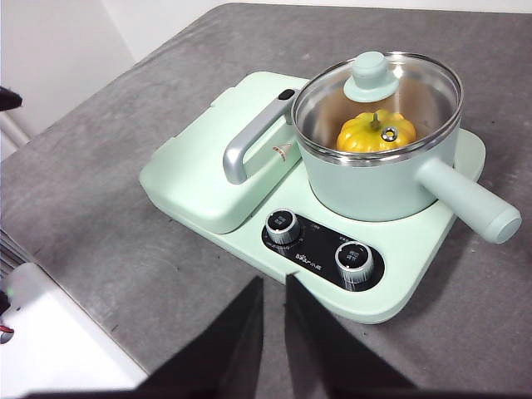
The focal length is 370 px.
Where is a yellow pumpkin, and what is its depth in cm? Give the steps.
Location: (381, 130)
Opposite edges: (337, 137), (412, 125)
Size in the image = √((412 - 337)² + (137 - 125)²) = 76 px
Real size ≈ 7.3 cm
Distance = focal length · real size / size in the image = 370 · 7.3 / 76 = 35.5 cm
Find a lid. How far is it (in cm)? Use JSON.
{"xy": [411, 85], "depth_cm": 37.8}
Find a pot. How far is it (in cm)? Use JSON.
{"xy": [381, 186], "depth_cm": 33.6}
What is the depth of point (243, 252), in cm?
39.3
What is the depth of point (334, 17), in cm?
81.4
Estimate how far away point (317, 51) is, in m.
0.74
